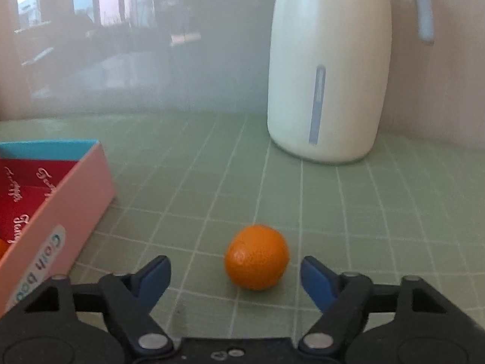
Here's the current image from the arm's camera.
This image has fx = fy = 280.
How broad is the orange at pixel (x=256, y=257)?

3.4 cm

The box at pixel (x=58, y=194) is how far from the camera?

15.4 cm

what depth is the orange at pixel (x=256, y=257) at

14.8 cm

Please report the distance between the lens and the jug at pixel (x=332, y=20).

19.3 cm

